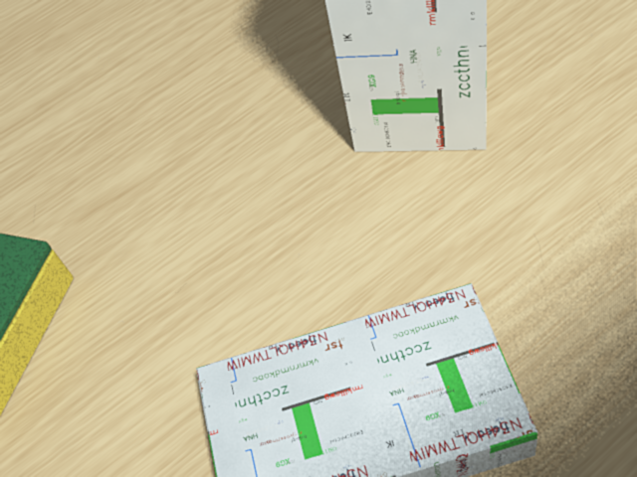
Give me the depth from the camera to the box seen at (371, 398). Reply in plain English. The camera is 14 inches from the box seen at (371, 398).
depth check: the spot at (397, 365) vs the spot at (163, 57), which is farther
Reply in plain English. The spot at (163, 57) lies farther out.
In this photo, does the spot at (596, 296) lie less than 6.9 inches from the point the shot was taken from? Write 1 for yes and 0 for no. 0
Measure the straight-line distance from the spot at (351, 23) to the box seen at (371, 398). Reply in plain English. Best guess: 7 inches.
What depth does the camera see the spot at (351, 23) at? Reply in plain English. Approximately 16 inches.
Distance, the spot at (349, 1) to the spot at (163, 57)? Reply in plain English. My estimate is 8 inches.
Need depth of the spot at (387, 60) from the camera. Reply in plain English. Roughly 16 inches.
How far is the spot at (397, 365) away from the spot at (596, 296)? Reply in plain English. Around 4 inches.
